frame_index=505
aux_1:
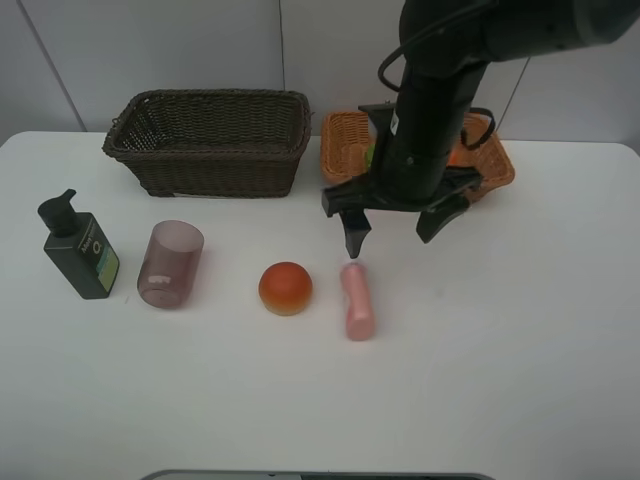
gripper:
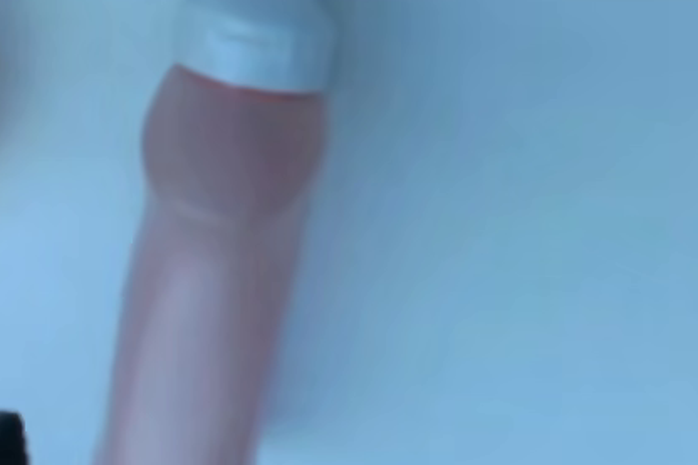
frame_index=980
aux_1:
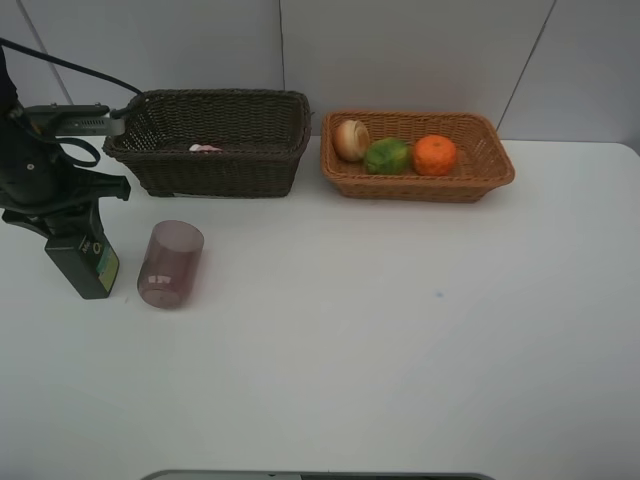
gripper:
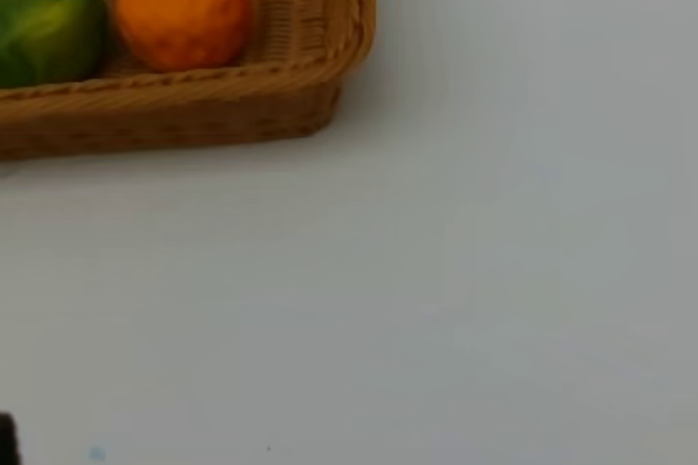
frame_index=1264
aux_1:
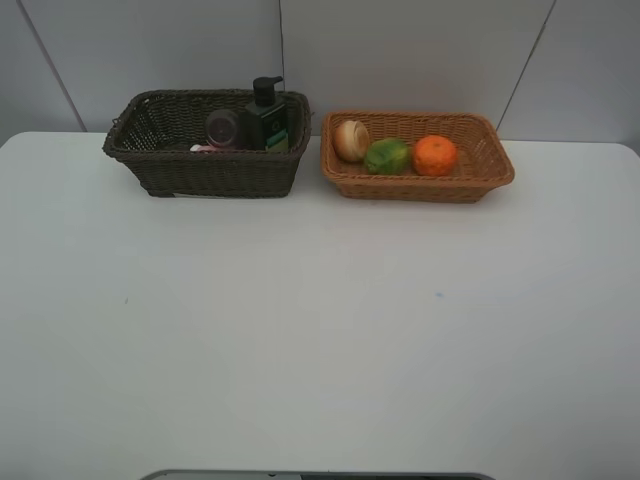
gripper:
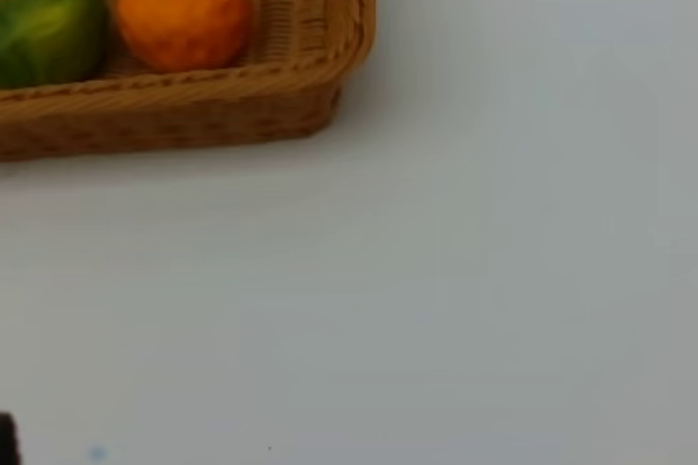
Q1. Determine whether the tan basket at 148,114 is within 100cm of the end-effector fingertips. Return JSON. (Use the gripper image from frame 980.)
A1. {"result": true}

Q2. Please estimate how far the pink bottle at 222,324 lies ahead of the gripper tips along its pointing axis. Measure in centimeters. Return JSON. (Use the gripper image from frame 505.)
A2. {"result_cm": 5.2}

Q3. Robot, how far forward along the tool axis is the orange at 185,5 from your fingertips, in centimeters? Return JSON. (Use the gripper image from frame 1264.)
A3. {"result_cm": 43.5}

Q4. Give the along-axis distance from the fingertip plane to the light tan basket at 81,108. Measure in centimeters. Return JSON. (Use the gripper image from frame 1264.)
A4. {"result_cm": 35.9}

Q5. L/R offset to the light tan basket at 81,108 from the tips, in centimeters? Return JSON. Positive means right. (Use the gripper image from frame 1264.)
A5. {"right_cm": -12.8}

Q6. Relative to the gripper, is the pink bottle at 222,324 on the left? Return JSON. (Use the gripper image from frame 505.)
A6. {"result": true}

